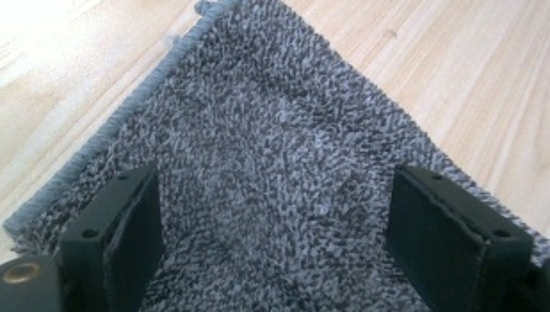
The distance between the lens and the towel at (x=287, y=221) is 4.3 in.
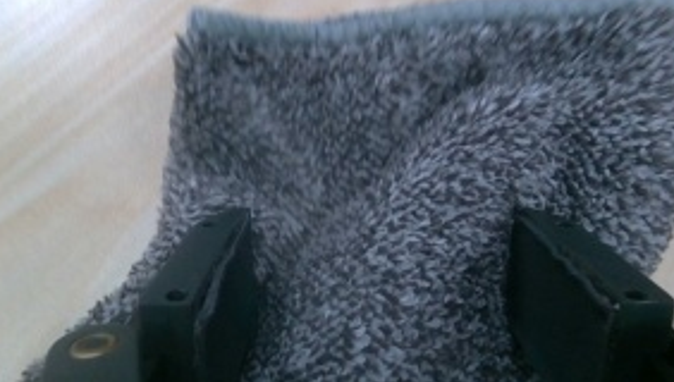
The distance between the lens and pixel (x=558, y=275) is 3.1 in.
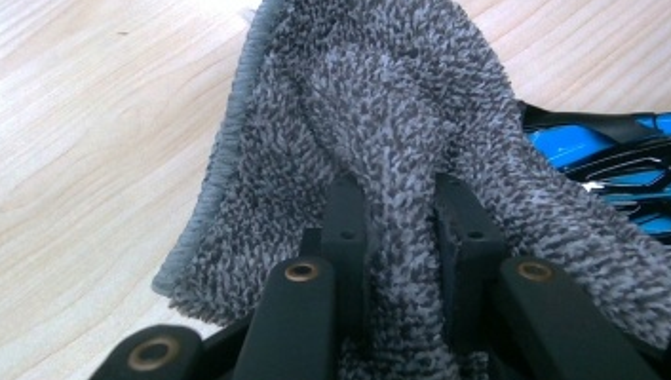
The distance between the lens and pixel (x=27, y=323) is 6.0 in.
